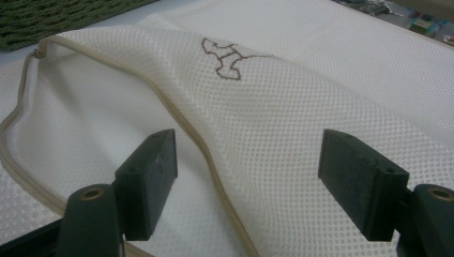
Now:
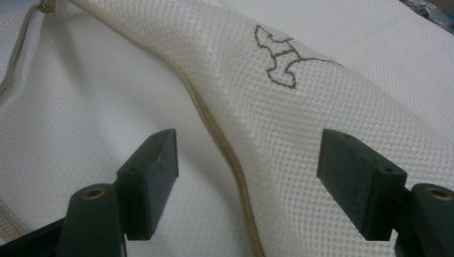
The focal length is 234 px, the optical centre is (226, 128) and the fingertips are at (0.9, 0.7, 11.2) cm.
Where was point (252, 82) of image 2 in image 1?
[205, 80]
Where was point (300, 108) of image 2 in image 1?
[247, 94]
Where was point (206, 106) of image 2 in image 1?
[171, 102]
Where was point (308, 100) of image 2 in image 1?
[252, 86]
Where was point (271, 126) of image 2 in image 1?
[227, 112]
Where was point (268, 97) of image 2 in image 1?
[220, 90]
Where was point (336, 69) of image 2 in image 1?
[273, 60]
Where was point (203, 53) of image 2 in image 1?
[161, 62]
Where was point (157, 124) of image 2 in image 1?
[142, 130]
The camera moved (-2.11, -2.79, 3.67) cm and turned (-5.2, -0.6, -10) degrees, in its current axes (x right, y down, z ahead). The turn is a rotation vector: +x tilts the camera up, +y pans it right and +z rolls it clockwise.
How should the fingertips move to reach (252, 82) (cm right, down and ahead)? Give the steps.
In image 1: (205, 80)
Lens distortion: small
Without the rotation = (205, 80) rotated by (5.2, 0.6, 10) degrees = (218, 55)
Shift in x = 218 - 252 = -34 px
Pixels from centre = 218 - 226 = -8 px
Depth = (focal length * move right - pixels from centre * move ahead) / shift = (234 * (-2.11) - (-8) * 3.67) / (-34) = (-493.74 - (-29.36)) / (-34) = -464.38 / (-34) = 13.7 cm
Right of the camera = (x - centre x) * depth / focal length = (252 - 226) * 13.7 / 234 = 1.5 cm
Down from the camera = (y - centre y) * depth / focal length = (82 - 128) * 13.7 / 234 = -2.7 cm
Offset = (right, down, depth) - fingertips = (1.5, -2.7, 13.7) - (0.9, 0.7, 11.2) = (0.6, -3.4, 2.5) cm
Between the fingers? no
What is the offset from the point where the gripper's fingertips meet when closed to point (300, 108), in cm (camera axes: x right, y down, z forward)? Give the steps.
In image 1: (247, 94)
Lens distortion: small
Without the rotation = (247, 94) rotated by (5.2, 0.6, 10) degrees = (257, 77)
Shift in x = 257 - 300 = -43 px
Pixels from centre = 257 - 226 = 31 px
Depth = (focal length * move right - pixels from centre * move ahead) / shift = (234 * (-2.11) - 31 * 3.67) / (-43) = (-493.74 - 113.77) / (-43) = -607.51 / (-43) = 14.1 cm
Right of the camera = (x - centre x) * depth / focal length = (300 - 226) * 14.1 / 234 = 4.5 cm
Down from the camera = (y - centre y) * depth / focal length = (108 - 128) * 14.1 / 234 = -1.2 cm
Offset = (right, down, depth) - fingertips = (4.5, -1.2, 14.1) - (0.9, 0.7, 11.2) = (3.6, -1.9, 2.9) cm
Between the fingers? no
